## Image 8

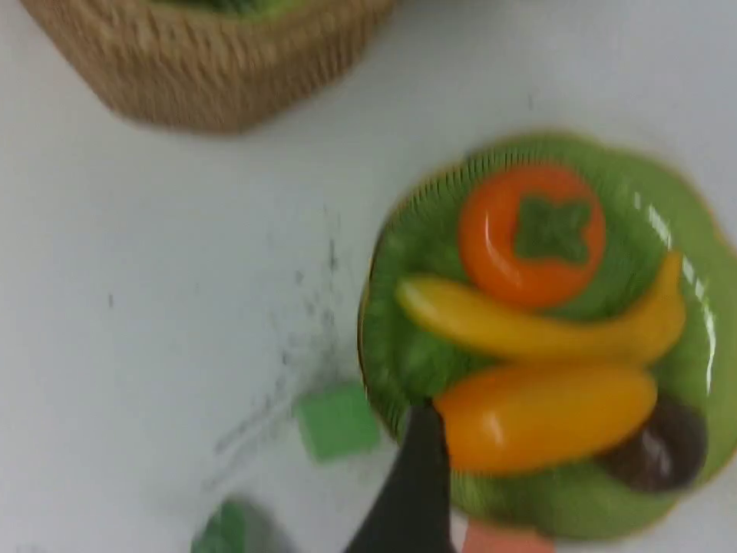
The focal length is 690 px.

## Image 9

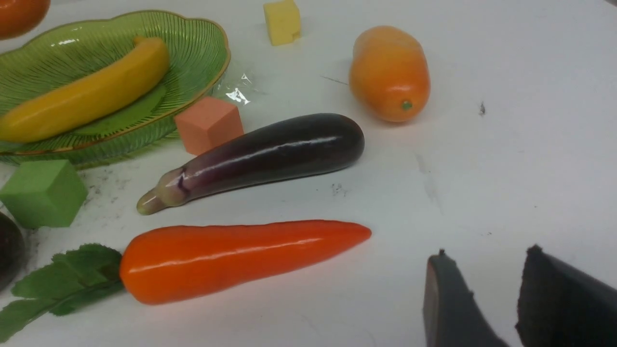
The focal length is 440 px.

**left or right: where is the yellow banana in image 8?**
right

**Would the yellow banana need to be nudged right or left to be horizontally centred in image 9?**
right

